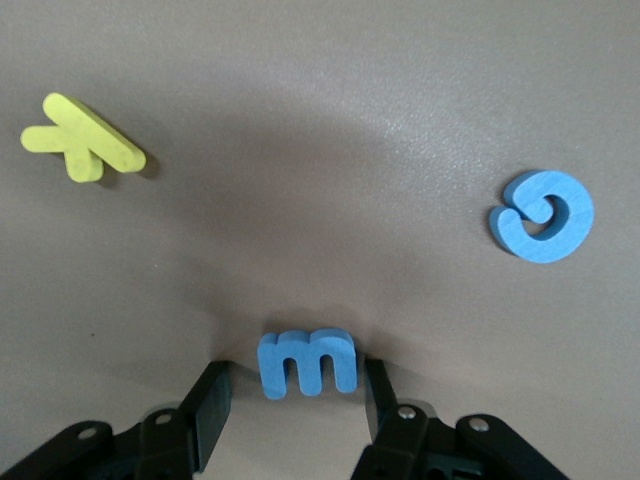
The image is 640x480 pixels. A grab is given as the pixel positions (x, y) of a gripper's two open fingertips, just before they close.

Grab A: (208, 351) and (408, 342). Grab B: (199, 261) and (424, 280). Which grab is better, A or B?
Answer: A

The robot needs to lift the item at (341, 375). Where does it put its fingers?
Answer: [[304, 304], [312, 412]]

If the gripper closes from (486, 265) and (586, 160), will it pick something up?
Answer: Yes

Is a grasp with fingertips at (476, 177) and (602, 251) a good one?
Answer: Yes

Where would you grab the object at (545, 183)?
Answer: [[512, 285], [570, 140]]

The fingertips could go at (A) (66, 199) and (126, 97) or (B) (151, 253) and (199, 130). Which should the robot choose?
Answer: A

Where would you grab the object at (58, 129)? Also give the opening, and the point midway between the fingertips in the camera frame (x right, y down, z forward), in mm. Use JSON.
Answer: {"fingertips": [[62, 203], [118, 81]], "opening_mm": 47, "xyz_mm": [-79, -33, 130]}

